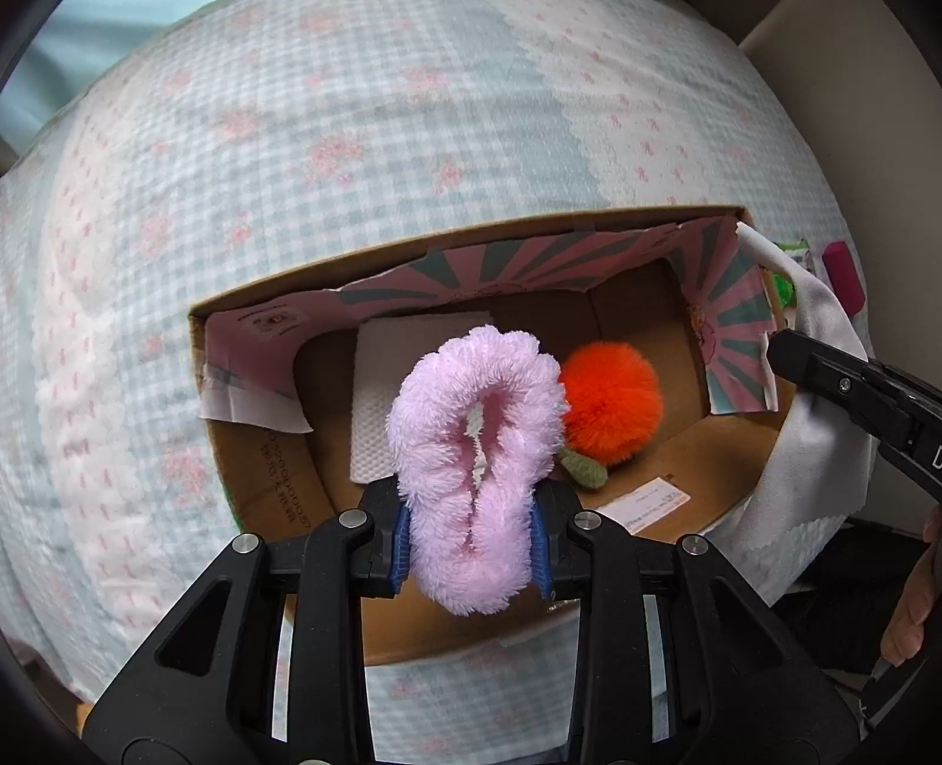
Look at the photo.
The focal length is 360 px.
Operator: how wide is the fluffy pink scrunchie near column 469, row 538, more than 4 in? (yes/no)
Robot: No.
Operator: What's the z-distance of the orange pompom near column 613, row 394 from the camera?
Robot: 18.9 cm.
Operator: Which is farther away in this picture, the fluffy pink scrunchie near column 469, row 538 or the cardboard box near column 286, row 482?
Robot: The cardboard box.
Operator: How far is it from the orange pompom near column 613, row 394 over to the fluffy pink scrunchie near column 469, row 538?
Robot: 13.2 cm.
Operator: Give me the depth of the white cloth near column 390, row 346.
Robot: 20.2 cm.
